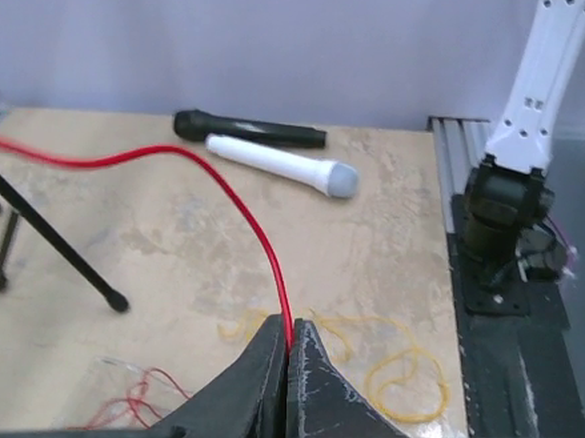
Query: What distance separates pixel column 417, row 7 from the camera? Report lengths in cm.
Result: 73.0
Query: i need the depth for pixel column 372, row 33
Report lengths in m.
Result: 0.764
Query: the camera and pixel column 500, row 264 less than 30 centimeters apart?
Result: no
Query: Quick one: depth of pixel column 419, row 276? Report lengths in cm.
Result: 61.5
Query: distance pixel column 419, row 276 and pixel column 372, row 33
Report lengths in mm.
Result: 372
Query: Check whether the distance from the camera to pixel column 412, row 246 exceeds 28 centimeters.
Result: yes
